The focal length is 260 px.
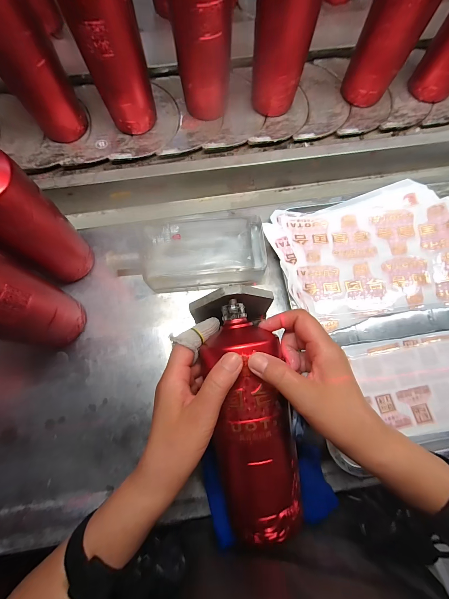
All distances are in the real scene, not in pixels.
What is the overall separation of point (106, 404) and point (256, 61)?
1.801 feet

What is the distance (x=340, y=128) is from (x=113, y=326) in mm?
495

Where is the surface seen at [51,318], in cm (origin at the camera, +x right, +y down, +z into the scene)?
(-20.1, 2.2, 30.5)

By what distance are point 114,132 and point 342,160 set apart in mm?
393

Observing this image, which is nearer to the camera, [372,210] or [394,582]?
[394,582]

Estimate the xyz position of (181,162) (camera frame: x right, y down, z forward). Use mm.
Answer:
(-71, -228, 434)

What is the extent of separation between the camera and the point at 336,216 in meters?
0.426

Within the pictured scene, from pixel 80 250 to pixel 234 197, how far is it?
27.6 centimetres

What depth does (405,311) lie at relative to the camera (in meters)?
0.390

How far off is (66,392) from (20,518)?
0.146 metres

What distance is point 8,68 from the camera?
0.342 meters

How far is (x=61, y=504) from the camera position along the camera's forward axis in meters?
0.321

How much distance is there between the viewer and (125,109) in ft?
1.344

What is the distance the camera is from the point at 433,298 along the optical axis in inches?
15.49

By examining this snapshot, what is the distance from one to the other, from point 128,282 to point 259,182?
28.6 centimetres

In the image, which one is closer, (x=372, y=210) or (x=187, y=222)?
(x=187, y=222)

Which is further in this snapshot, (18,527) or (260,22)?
(260,22)

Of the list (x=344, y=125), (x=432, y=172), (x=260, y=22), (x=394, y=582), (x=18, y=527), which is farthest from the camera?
(x=432, y=172)

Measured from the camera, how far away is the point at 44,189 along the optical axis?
40.3cm

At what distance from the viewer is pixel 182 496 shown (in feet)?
1.036

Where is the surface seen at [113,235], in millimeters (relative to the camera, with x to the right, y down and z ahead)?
(-184, -106, 434)

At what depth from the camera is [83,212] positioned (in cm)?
46.4

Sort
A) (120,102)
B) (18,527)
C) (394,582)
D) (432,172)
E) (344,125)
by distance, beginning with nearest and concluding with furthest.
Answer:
(394,582), (18,527), (120,102), (344,125), (432,172)
